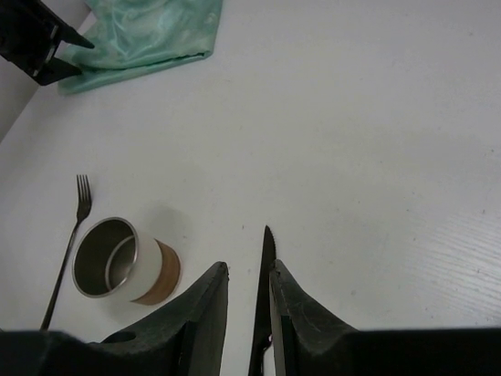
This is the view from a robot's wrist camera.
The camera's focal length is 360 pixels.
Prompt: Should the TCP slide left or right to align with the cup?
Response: To bring the tool in line with the cup, nudge it left.

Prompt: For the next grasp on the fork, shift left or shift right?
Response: The lateral correction needed for the fork is to the left.

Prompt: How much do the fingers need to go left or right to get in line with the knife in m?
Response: The off-center distance of the knife from the gripper centerline is 0.007 meters right.

